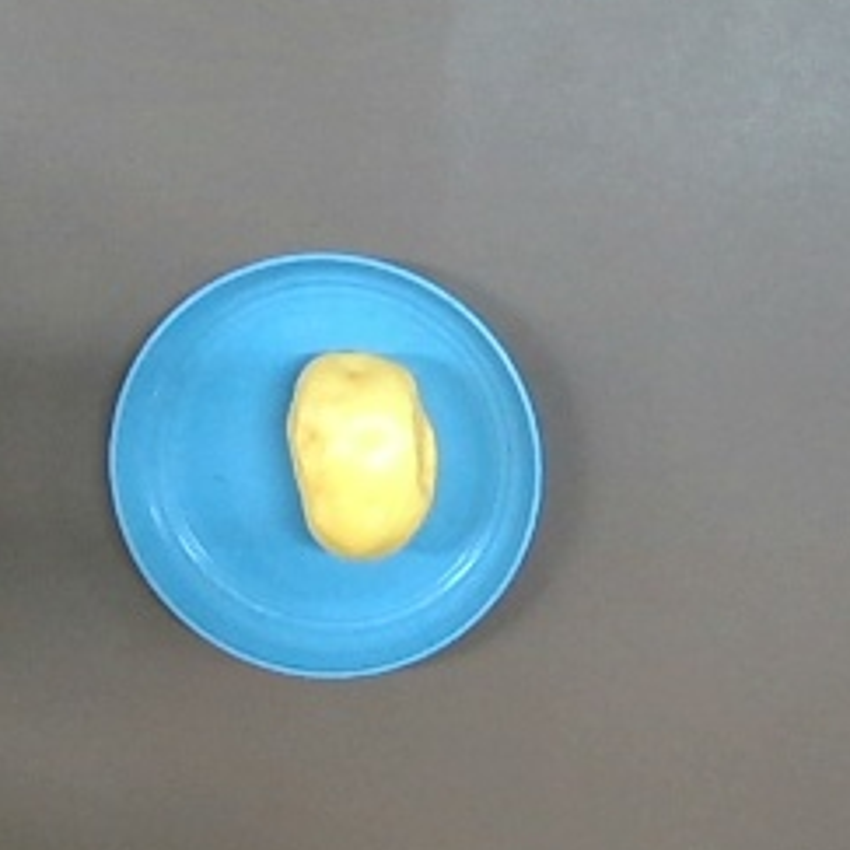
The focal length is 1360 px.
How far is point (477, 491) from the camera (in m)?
0.63
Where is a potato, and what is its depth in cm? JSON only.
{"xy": [365, 449], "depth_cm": 58.8}
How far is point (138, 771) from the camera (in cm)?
67.1
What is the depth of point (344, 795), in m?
0.67
